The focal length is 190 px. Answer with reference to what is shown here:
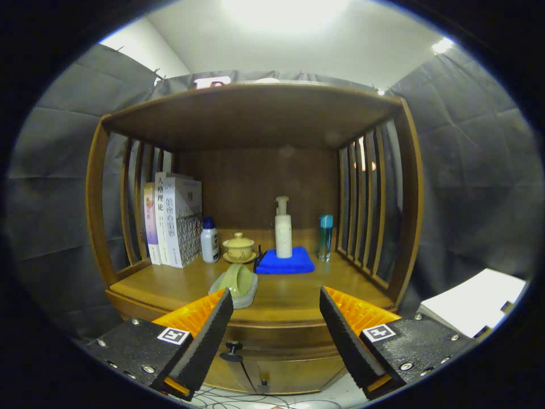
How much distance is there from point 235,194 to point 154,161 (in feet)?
0.906

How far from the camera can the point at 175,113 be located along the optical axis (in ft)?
0.870

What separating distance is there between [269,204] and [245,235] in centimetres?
13.5

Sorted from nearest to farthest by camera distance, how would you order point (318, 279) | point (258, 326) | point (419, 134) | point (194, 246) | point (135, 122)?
1. point (258, 326)
2. point (135, 122)
3. point (318, 279)
4. point (194, 246)
5. point (419, 134)

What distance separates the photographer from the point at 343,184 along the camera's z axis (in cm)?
51.8

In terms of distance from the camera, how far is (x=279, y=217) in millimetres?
487

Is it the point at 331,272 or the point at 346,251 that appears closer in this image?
the point at 331,272

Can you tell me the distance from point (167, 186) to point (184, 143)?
0.156m

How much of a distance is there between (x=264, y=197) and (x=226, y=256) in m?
0.230

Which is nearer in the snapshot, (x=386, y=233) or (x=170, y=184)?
(x=386, y=233)

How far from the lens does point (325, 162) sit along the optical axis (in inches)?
22.02

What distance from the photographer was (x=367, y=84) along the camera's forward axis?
1057 mm

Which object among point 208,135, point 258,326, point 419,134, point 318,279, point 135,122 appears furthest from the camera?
point 419,134

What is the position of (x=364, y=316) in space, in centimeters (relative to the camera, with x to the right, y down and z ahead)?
(5.6, 7.7, 8.2)

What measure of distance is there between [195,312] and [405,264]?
28.5cm

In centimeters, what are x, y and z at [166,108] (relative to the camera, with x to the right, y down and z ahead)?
(-18.0, -19.0, 23.6)

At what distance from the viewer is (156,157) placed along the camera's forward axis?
439mm

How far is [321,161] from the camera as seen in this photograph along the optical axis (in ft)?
1.836

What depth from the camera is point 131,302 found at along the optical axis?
8.50 inches

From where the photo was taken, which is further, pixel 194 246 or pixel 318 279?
pixel 194 246

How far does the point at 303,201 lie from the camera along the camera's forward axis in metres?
0.568

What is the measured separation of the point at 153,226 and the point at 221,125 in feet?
1.051

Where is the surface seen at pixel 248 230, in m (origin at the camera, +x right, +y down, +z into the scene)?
(-0.074, 0.092, 0.571)
